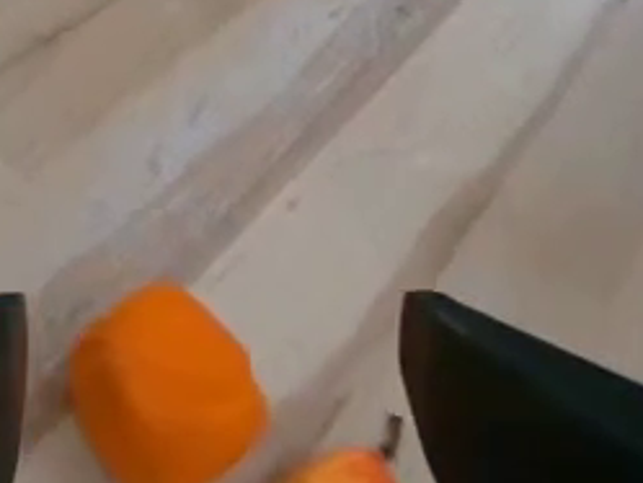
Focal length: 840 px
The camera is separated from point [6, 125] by 20 centimeters.
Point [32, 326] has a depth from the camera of 18 centimeters.
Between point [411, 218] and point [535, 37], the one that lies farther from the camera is point [535, 37].
